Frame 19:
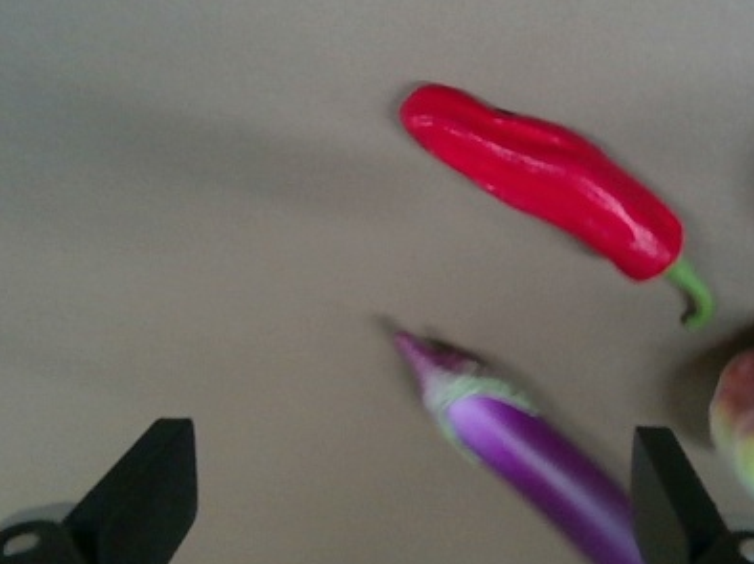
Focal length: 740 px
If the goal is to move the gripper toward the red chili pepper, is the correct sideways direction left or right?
right
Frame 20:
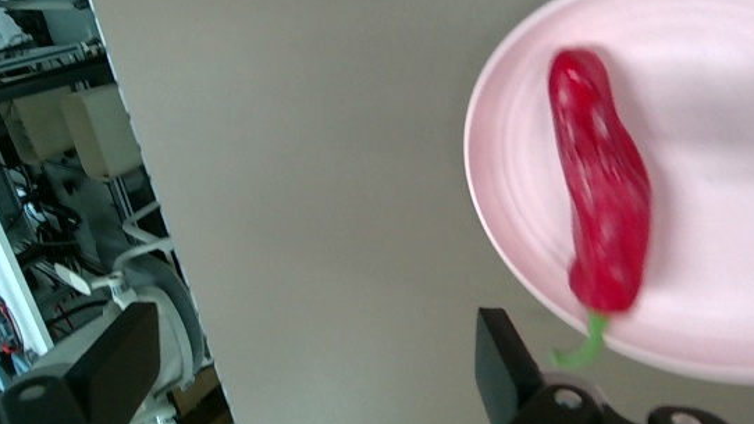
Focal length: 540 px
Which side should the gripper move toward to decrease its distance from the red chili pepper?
right
